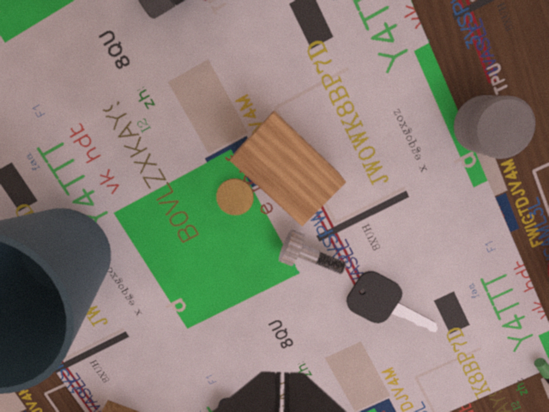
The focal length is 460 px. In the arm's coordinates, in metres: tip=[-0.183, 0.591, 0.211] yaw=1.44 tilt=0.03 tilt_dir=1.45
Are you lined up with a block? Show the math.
Block: pixel (287, 168)
Where the gripper would land: (279, 251)
Error right in the image ≈ 0.004 m
Error up in the image ≈ 0.053 m
Image right, in the arm's axes = (cos(yaw), sin(yaw)) = (cos(1.44), sin(1.44)) = (0.130, 0.991)
Image up, in the arm's axes = (-sin(yaw), cos(yaw)) = (-0.991, 0.130)
Move = error right × image right + error up × image up = 0.004 × (0.130, 0.991) + 0.053 × (-0.991, 0.130) = (-0.052, 0.011) m
Goal = tip + move = (-0.183, 0.591) + (-0.052, 0.011) = (-0.235, 0.602) m
Distance to move = √((-0.052)² + 0.011²) = 0.053 m
Lined up (within 0.02 m)? 0.053 ≥ 0.02, so no
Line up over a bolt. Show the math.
Bolt: pixel (307, 253)
Where the gripper would land: (279, 251)
Error right in the image ≈ 0.016 m
Error up in the image ≈ 0.003 m
Image right, in the arm's axes = (cos(yaw), sin(yaw)) = (cos(1.44), sin(1.44)) = (0.130, 0.991)
Image up, in the arm's axes = (-sin(yaw), cos(yaw)) = (-0.991, 0.130)
Move = error right × image right + error up × image up = 0.016 × (0.130, 0.991) + 0.003 × (-0.991, 0.130) = (-0.001, 0.016) m
Goal = tip + move = (-0.183, 0.591) + (-0.001, 0.016) = (-0.184, 0.607) m
Distance to move = √((-0.001)² + 0.016²) = 0.016 m
Lined up before moving (within 0.02 m)? 0.016 < 0.02, so yes
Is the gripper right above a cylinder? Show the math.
Cylinder: pixel (495, 125)
Where the gripper would land: (279, 251)
Error right in the image ≈ 0.103 m
Error up in the image ≈ 0.074 m
Image right, in the arm's axes = (cos(yaw), sin(yaw)) = (cos(1.44), sin(1.44)) = (0.130, 0.991)
Image up, in the arm's axes = (-sin(yaw), cos(yaw)) = (-0.991, 0.130)
Move = error right × image right + error up × image up = 0.103 × (0.130, 0.991) + 0.074 × (-0.991, 0.130) = (-0.060, 0.112) m
Goal = tip + move = (-0.183, 0.591) + (-0.060, 0.112) = (-0.243, 0.703) m
Distance to move = √((-0.060)² + 0.112²) = 0.127 m
Lined up (within 0.02 m)? 0.127 ≥ 0.02, so no
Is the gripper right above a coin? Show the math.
Coin: pixel (234, 196)
Where the gripper would land: (279, 251)
Error right in the image ≈ -0.024 m
Error up in the image ≈ 0.032 m
Image right, in the arm's axes = (cos(yaw), sin(yaw)) = (cos(1.44), sin(1.44)) = (0.130, 0.991)
Image up, in the arm's axes = (-sin(yaw), cos(yaw)) = (-0.991, 0.130)
Move = error right × image right + error up × image up = -0.024 × (0.130, 0.991) + 0.032 × (-0.991, 0.130) = (-0.035, -0.020) m
Goal = tip + move = (-0.183, 0.591) + (-0.035, -0.020) = (-0.218, 0.571) m
Distance to move = √((-0.035)² + (-0.020)²) = 0.040 m
Lined up (within 0.02 m)? 0.040 ≥ 0.02, so no
